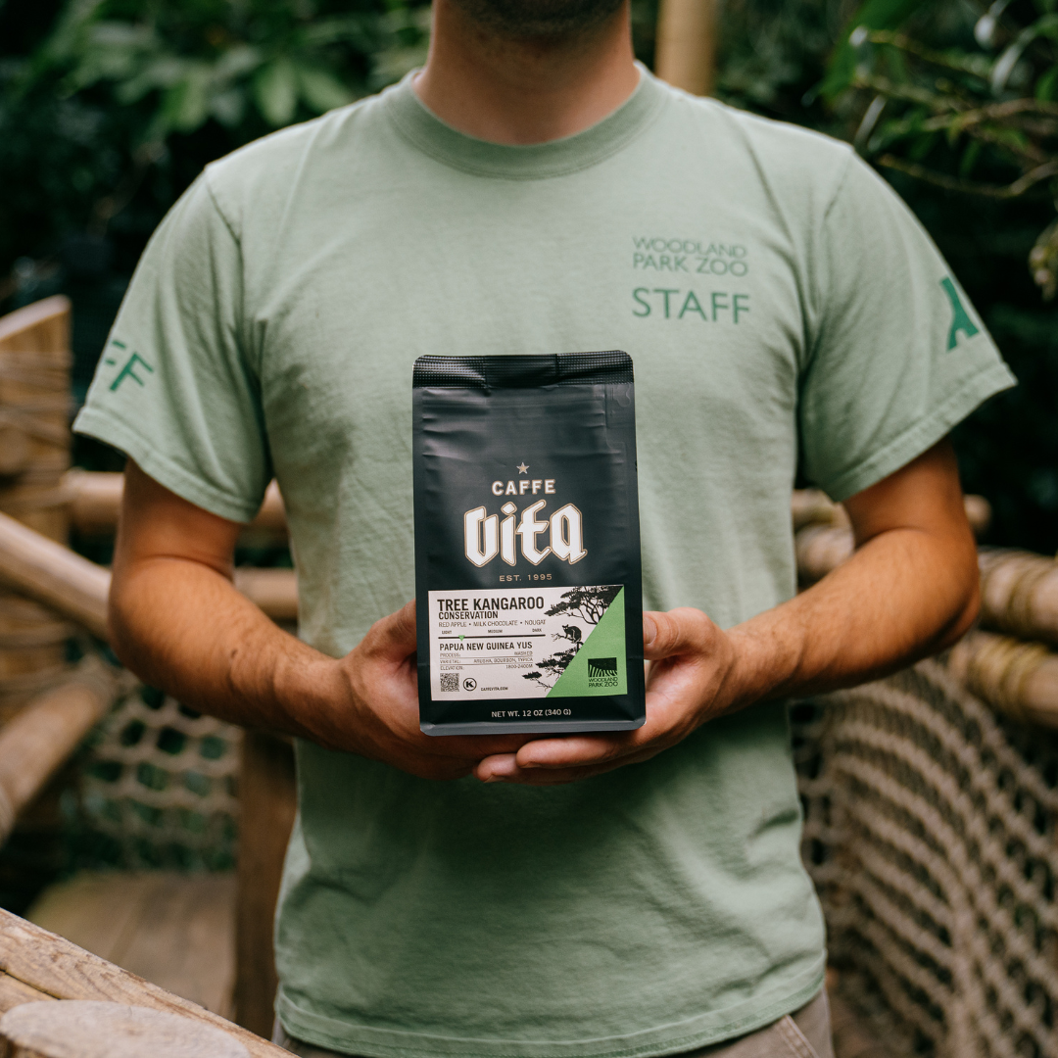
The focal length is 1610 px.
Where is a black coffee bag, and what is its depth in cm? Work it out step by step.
Pixel: (527, 543)
Opposite edges: (524, 356), (530, 730)
Apparent size = √((530 − 524)² + (730 − 356)²) = 374 px
Real size ≈ 24.0 cm
Distance = focal length × real size ÷ apparent size = 1610 × 24.0 ÷ 374 = 103.3 cm
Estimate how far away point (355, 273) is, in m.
1.227
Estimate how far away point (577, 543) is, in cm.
103.3
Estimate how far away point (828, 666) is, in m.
1.239
